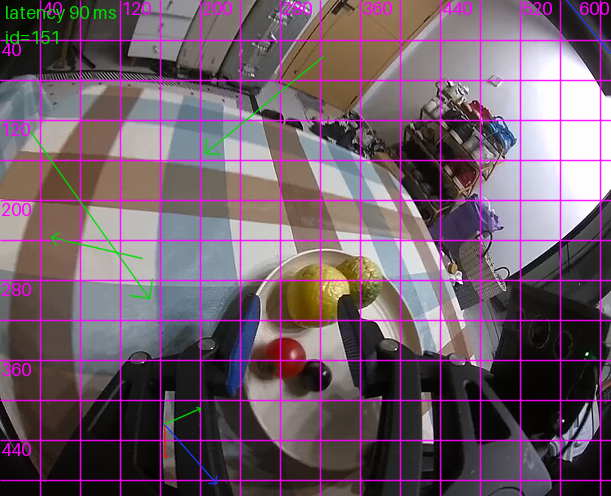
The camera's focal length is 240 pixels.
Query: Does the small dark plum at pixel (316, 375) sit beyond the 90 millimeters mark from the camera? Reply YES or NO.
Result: YES
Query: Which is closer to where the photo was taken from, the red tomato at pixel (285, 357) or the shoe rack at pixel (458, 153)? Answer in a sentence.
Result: The red tomato is in front.
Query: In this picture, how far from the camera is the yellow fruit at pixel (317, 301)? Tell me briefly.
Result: Roughly 180 millimeters.
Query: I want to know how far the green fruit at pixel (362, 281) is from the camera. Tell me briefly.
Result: Approximately 218 millimeters.
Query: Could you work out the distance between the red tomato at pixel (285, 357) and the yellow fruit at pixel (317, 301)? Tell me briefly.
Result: Estimated: 50 millimeters.
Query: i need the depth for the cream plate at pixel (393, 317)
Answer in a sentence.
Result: The camera is 272 millimeters from the cream plate at pixel (393, 317).
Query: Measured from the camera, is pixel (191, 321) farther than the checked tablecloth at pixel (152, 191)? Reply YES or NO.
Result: NO
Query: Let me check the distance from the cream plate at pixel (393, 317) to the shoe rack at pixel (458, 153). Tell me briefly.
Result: Looks like 1806 millimeters.
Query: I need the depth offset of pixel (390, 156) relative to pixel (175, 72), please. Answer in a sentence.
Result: Pixel (390, 156) sits 719 millimeters further back.
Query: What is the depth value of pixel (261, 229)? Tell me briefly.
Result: Approximately 255 millimeters.
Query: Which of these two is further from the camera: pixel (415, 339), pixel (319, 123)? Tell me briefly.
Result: Pixel (319, 123).
